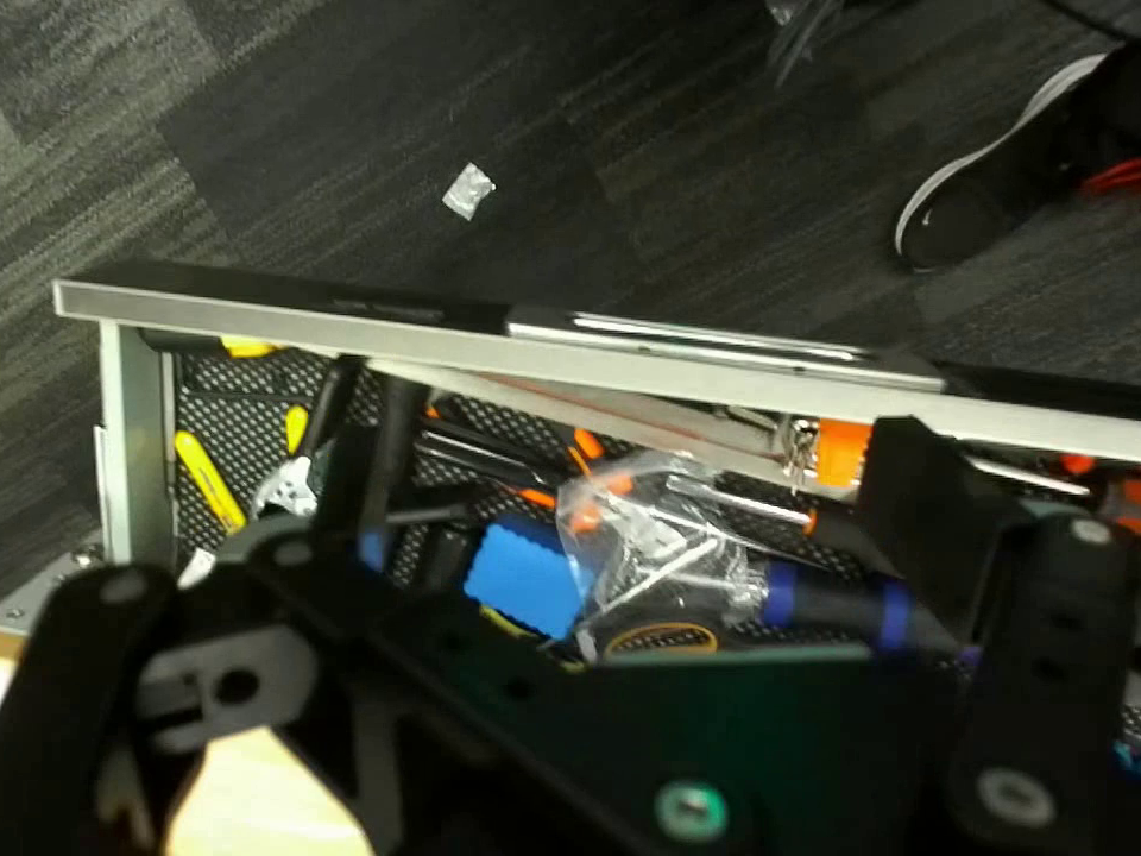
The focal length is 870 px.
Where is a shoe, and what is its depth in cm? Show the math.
Position in the image: (987, 192)
Opposite edges: (991, 143), (1043, 205)
Apparent span = sqrt((1043 - 991)^2 + (205 - 143)^2) = 81 px
Actual span: about 10.0 cm
Distance from the camera = focal length * actual span / apparent span = 870 * 10.0 / 81 = 107.4 cm
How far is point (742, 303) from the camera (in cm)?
120.3
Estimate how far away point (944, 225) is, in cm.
111.6
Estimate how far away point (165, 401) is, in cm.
52.6
